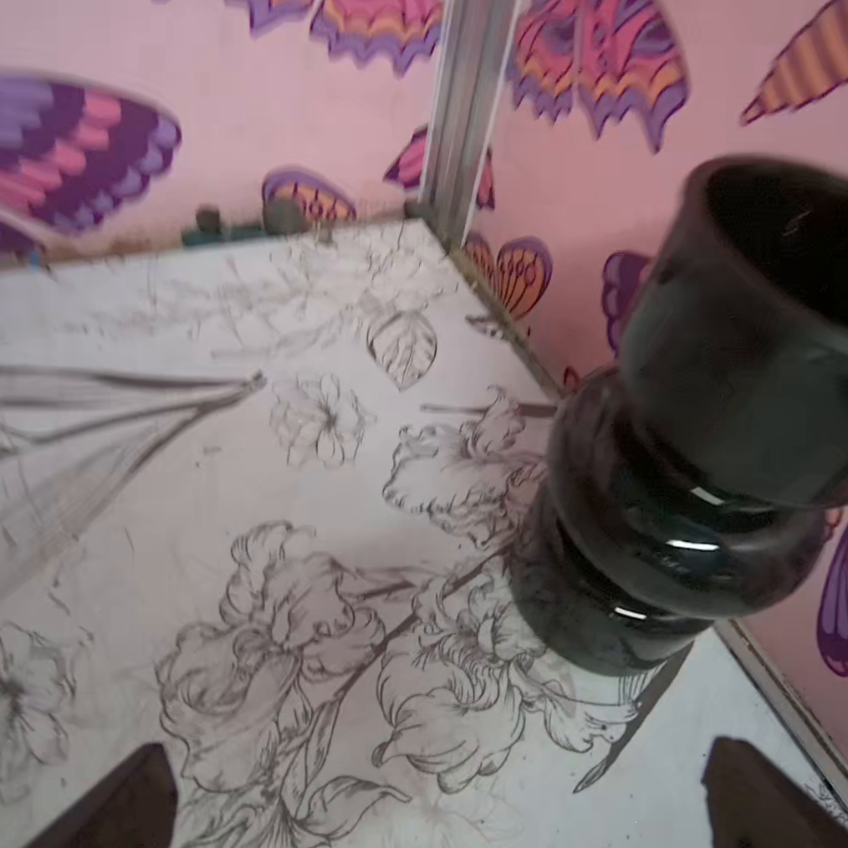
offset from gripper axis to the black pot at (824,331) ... right by 3 in; up by 2 in
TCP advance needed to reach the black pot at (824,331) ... 2 in
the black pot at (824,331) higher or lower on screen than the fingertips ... higher
